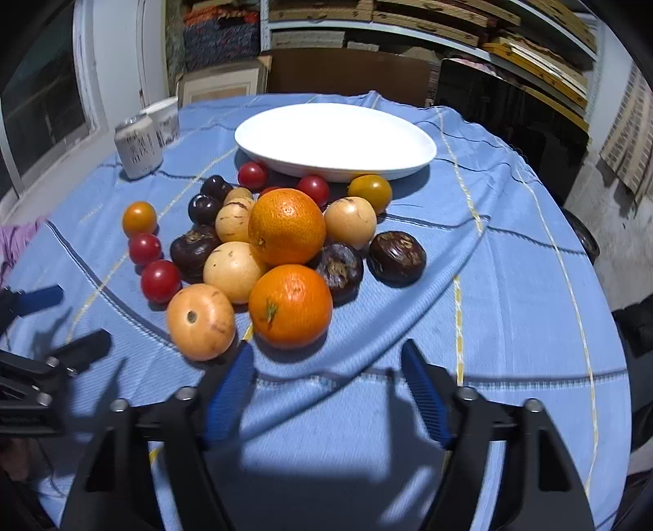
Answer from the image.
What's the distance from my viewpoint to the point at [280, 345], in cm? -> About 12.4 cm
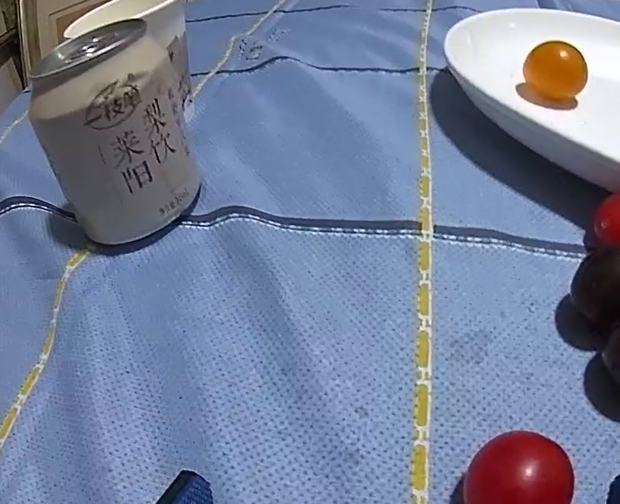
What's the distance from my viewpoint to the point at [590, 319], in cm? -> About 15.2 cm
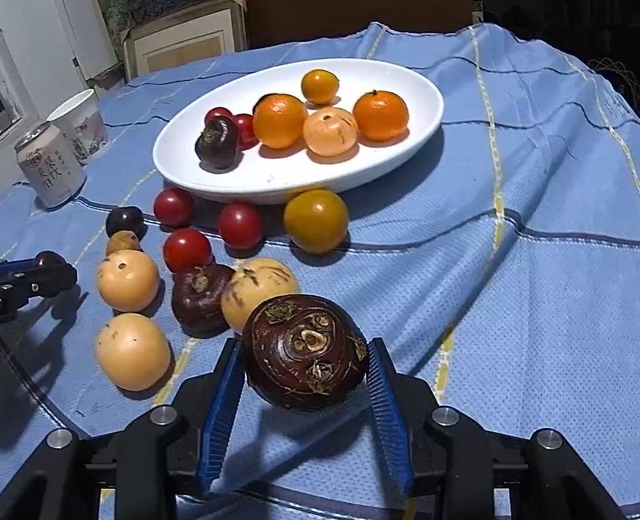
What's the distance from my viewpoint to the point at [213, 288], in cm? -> About 18.5 cm
